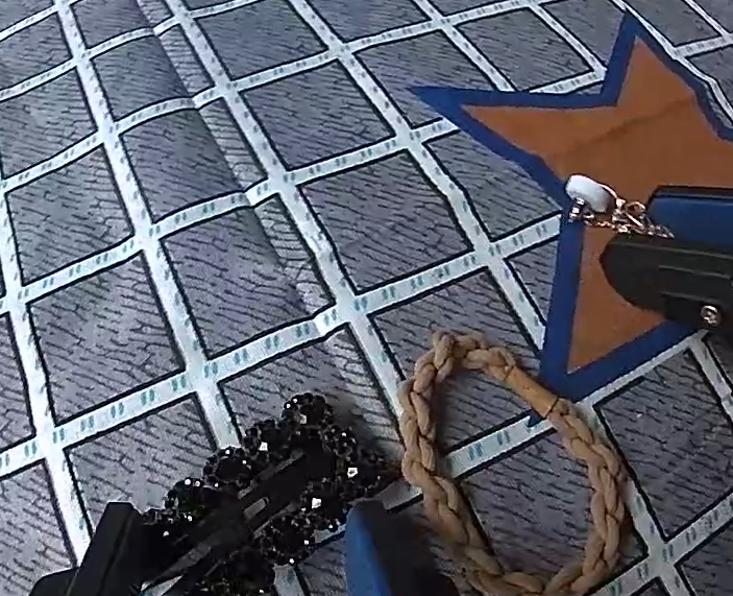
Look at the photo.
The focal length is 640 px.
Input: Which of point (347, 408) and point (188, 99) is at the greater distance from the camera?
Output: point (188, 99)
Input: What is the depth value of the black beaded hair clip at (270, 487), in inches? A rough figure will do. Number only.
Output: 5
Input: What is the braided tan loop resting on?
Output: The grey checked cloth
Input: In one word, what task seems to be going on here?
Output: Sorting
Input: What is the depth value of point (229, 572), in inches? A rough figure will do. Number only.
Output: 5
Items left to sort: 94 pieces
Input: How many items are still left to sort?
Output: 94 pieces
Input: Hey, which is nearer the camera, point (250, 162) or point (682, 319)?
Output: point (682, 319)
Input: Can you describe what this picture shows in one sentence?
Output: Robot grippers are working over a grey checked cloth with an orange and blue star, where a black beaded hair clip, a braided tan loop and a small chain with a white piece can be seen.
